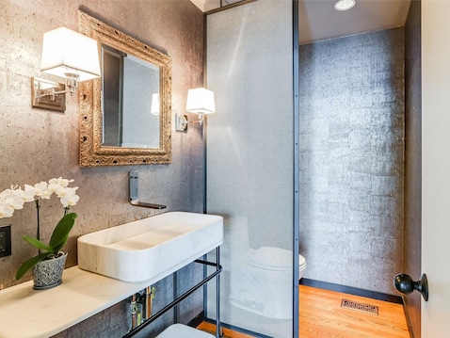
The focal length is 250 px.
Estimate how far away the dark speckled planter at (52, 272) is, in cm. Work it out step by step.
Endpoints: (59, 251), (59, 284)
Real size ≈ 12.8 cm
Size in the image = 284 - 251 = 33 px
Depth = focal length · real size / size in the image = 250 · 12.8 / 33 = 97.0 cm
